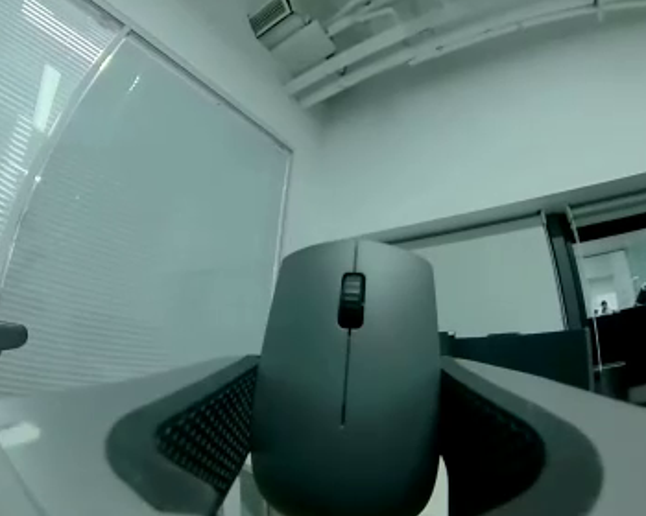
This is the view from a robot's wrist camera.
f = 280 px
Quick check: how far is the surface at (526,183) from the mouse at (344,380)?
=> 1404 mm
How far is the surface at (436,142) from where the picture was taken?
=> 1419 mm
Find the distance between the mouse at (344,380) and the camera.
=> 92 mm
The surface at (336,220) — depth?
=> 1710 mm
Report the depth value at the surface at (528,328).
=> 1075 mm
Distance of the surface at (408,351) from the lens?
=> 97 mm
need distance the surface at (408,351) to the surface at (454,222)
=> 1401 mm
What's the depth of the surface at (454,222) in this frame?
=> 1322 mm
